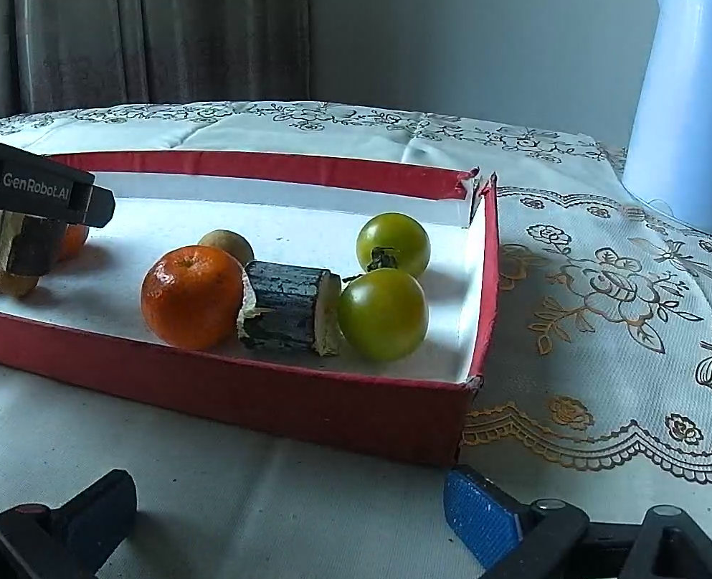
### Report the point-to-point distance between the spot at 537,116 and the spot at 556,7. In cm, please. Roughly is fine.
approx 25 centimeters

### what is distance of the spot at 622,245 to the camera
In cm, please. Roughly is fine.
Looks like 33 centimeters.

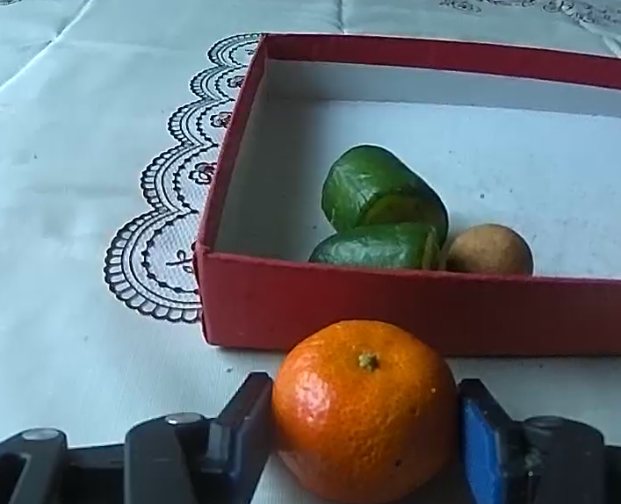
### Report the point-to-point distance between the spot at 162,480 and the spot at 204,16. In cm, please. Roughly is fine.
approx 42 centimeters

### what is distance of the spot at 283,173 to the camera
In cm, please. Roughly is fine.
Looks like 27 centimeters.

